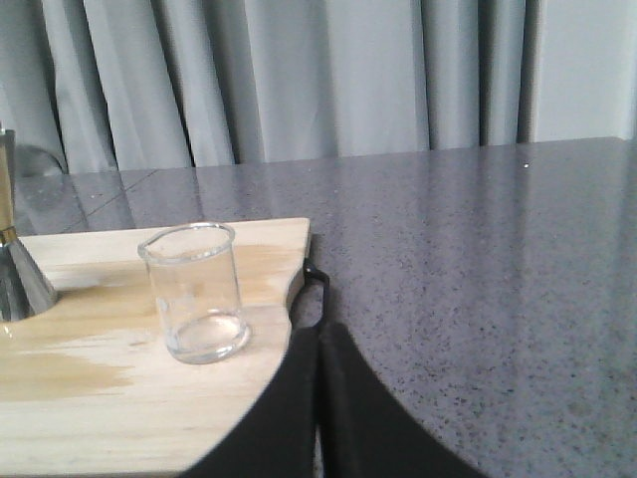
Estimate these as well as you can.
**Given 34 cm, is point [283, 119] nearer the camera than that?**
No

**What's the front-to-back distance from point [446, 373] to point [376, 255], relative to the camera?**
14.3 cm

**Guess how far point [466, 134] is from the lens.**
70.4 cm

